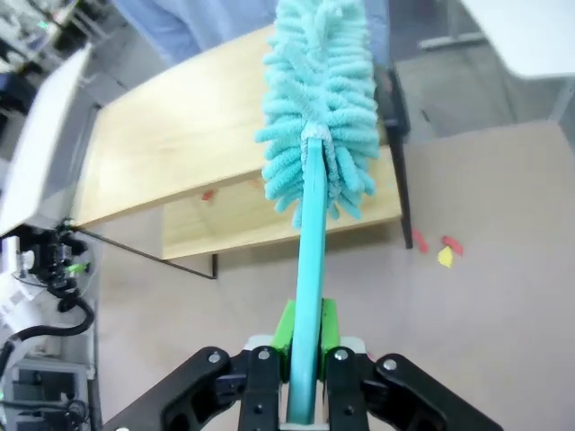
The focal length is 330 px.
Estimate how far from the lens point (193, 247) is. Report lengths in inches. Reply in plain English.

I'd say 21.6 in.

depth check: point (510, 178) vs the teal fluffy duster at (319, 135), which is farther
Reply in plain English.

That would be point (510, 178).

Quick sanity check: point (52, 42) more than 200 in out from the camera? Reply YES or NO.

NO

Let me know the depth of point (183, 320). Report lengths in inches. Reply in plain English.

That's 28.4 in.

For my depth test, please say which of point (180, 317) and point (391, 201) is the farther object. Reply in plain English.

Probably point (180, 317).

distance from camera to point (423, 113), in inches? Reply in plain English.

The camera is 55.7 in from point (423, 113).

Between point (510, 178) and point (193, 247), how far is it, in inches? Reply in plain English.

I get 22.2 in.

